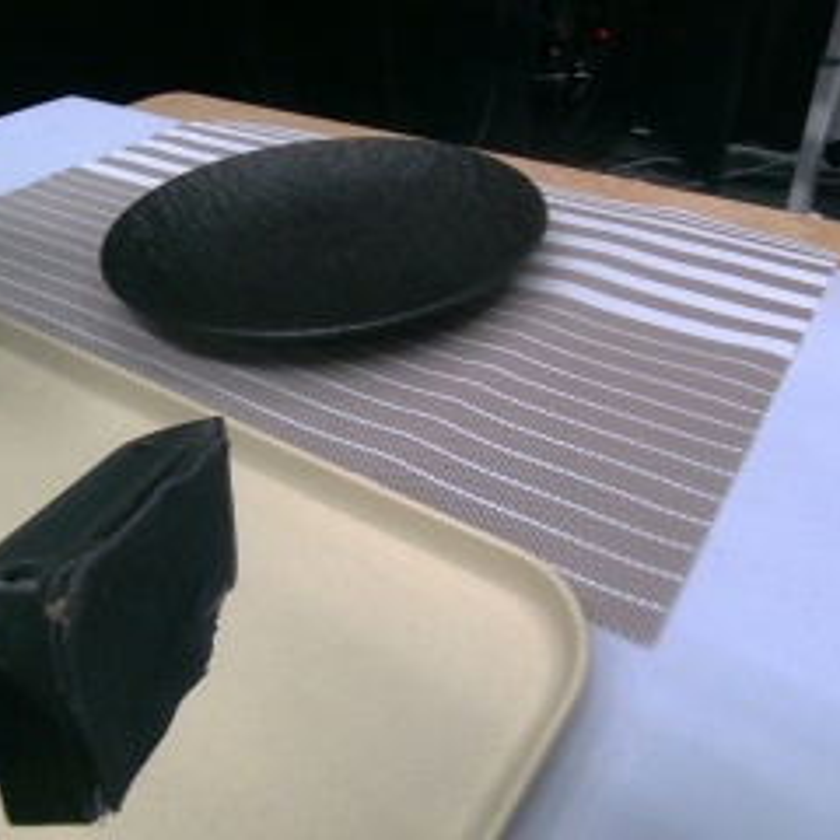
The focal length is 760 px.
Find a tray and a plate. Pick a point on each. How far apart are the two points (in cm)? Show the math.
Tray: at (369, 722), depth ~ 18.7 cm
Plate: at (355, 236), depth ~ 37.8 cm
Gap across the image ~ 16.9 cm
Depth gap = 37.8 - 18.7 = 19.1 cm
Straight-line distance = sqrt(gap across the image**2 + depth gap**2) = sqrt(16.9**2 + 19.1**2) = 25.5 cm
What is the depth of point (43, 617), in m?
0.060
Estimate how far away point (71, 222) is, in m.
0.423
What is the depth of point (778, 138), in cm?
171.7
